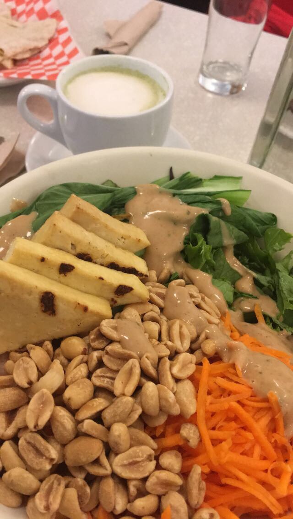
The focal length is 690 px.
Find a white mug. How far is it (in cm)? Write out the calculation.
Position in the image: (100, 126)
Endpoints: (20, 110), (170, 110)
Apparent span = 170 - 20 = 150 px
Physical span: about 11.9 cm
Depth = focal length * physical span / apparent span = 690 * 11.9 / 150 = 54.7 cm
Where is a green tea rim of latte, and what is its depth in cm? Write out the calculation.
Position in the image: (122, 68)
Endpoints: (57, 77), (171, 81)
Apparent span = sqrt((171 - 57)^2 + (81 - 77)^2) = 114 px
Physical span: about 9.8 cm
Depth = focal length * physical span / apparent span = 690 * 9.8 / 114 = 59.3 cm
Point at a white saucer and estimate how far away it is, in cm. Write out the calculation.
Position in the image: (58, 151)
Endpoints: (27, 152), (186, 140)
Apparent span = sqrt((186 - 27)^2 + (152 - 140)^2) = 159 px
Physical span: about 13.9 cm
Depth = focal length * physical span / apparent span = 690 * 13.9 / 159 = 60.3 cm
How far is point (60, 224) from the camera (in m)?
0.430
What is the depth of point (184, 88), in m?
0.711
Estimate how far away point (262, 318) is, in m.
0.464
